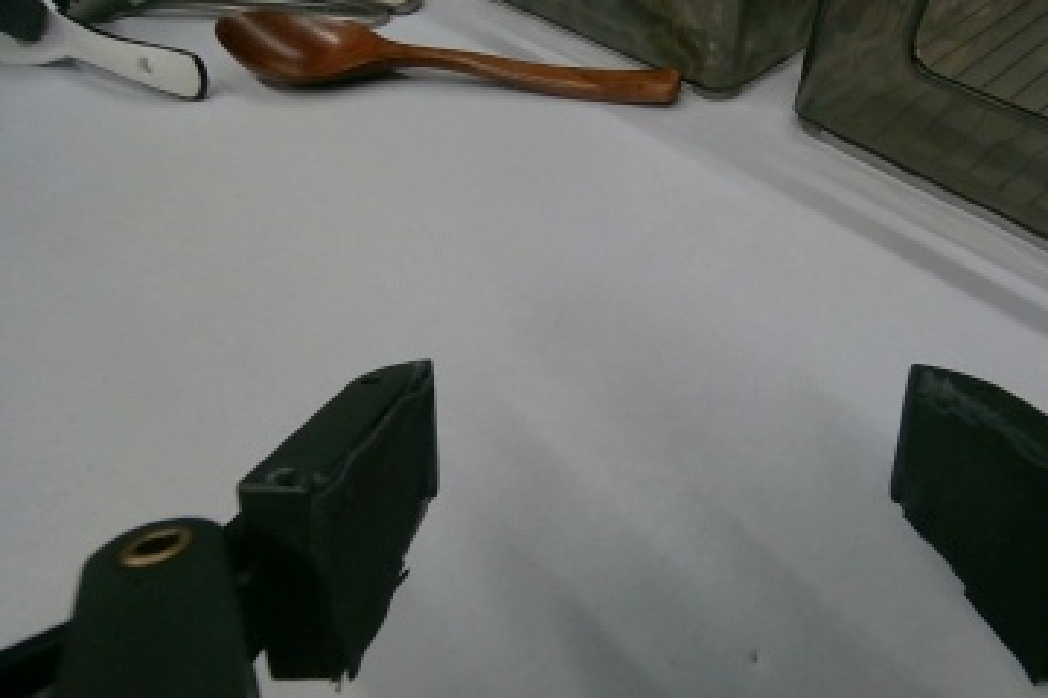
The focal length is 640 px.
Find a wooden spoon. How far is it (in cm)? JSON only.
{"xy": [301, 50], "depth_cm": 23.7}
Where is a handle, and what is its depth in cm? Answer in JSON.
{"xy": [167, 68], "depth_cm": 24.6}
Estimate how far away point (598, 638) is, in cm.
11.5
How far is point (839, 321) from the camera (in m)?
0.159
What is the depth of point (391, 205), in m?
0.198
